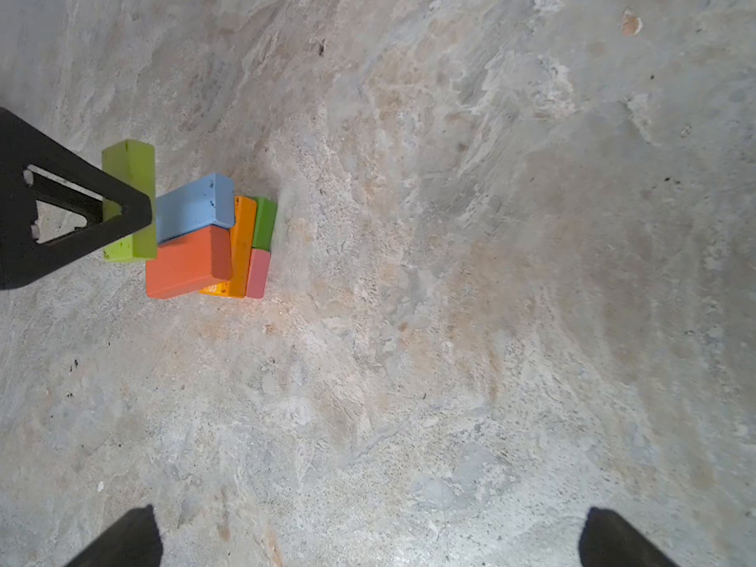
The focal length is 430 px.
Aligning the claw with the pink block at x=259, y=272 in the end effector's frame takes 66 millimeters left and 31 millimeters down.
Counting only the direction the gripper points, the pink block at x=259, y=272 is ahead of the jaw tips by 193 millimeters.
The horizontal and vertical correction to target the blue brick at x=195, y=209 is 99 millimeters left and 9 millimeters up.
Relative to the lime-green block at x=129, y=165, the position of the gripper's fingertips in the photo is lower.
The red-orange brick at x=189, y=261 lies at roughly 257 millimeters from the camera.
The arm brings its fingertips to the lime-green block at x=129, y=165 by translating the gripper 127 millimeters left, 36 millimeters up and 180 millimeters forward.
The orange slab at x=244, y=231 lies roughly 207 millimeters from the fingertips.
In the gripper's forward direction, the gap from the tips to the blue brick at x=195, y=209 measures 192 millimeters.
